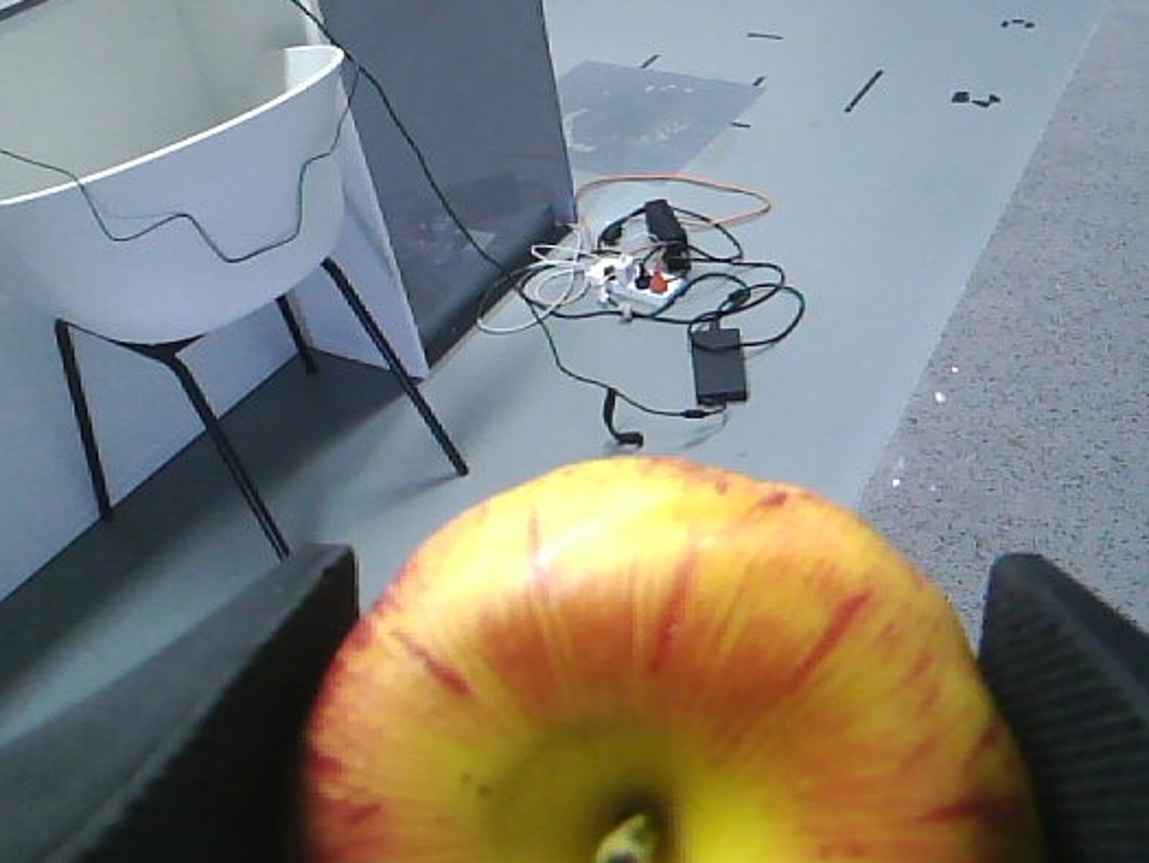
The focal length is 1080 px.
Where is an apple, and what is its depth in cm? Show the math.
Position in the image: (653, 688)
Edges: (325, 687), (983, 687)
Span in the image = 983 - 325 = 658 px
Real span ~ 5.9 cm
Distance from the camera = focal length * real span / span in the image = 1080 * 5.9 / 658 = 9.7 cm
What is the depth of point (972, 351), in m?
0.765
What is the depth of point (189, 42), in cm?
188.0
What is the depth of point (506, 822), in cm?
9.3
